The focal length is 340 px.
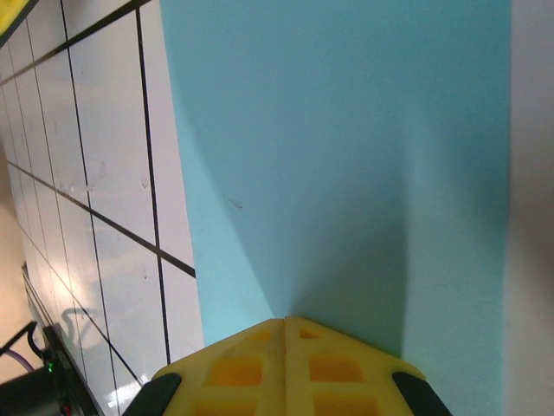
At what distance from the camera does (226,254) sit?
11.3 cm

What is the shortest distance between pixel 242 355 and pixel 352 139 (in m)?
0.051

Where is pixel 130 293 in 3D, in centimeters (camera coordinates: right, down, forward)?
(-8.3, 4.6, 19.3)

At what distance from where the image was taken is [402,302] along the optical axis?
0.069 meters

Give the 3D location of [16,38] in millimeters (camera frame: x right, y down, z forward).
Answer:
(-230, -152, 299)

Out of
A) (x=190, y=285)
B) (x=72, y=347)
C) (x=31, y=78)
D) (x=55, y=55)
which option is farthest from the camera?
(x=72, y=347)

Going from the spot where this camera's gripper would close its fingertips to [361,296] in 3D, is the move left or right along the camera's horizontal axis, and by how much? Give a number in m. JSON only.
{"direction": "right", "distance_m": 0.017}

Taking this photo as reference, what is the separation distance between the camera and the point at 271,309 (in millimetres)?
101

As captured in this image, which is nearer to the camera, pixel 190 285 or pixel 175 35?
pixel 175 35

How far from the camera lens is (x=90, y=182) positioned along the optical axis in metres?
0.211

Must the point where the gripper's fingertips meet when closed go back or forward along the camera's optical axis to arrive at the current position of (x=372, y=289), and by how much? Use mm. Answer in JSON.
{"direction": "back", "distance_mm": 19}

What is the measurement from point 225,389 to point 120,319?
185 millimetres

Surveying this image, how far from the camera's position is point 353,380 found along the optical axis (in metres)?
0.069

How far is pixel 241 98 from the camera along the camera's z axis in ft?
0.309

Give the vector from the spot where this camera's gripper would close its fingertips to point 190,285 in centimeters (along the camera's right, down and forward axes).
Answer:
(-3.7, -0.5, 4.3)

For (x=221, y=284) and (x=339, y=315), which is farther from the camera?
(x=221, y=284)

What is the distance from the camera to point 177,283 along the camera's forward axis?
0.145m

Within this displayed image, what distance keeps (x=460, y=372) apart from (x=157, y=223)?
0.124 m

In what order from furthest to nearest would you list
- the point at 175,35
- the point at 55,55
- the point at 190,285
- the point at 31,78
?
the point at 31,78 > the point at 55,55 > the point at 190,285 > the point at 175,35

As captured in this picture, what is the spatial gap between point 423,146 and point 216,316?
9.5 centimetres

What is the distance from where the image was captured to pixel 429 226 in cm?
6.2

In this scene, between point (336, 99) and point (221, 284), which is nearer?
point (336, 99)

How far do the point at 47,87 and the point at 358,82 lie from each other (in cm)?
26.9

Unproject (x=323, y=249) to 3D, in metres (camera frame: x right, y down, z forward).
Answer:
(0.011, 0.009, 0.082)

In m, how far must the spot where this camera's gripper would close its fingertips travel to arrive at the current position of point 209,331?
0.049

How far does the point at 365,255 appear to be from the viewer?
0.241 feet
